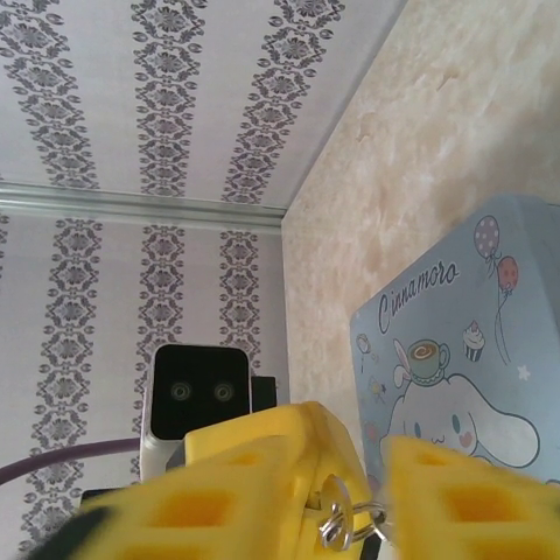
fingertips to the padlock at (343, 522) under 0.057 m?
Yes
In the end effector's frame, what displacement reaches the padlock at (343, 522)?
Right 0.001 m, down 0.031 m, forward 0.008 m
